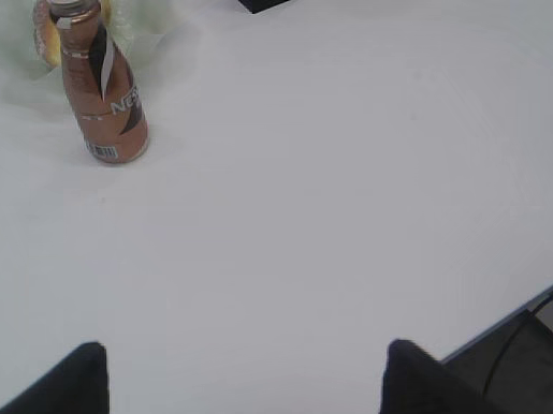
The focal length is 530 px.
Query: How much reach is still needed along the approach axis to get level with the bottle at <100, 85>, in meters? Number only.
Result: 0.326
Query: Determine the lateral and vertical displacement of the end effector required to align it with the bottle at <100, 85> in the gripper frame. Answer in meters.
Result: 0.109 to the left / 0.037 up
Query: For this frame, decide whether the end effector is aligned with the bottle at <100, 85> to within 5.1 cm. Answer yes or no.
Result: no
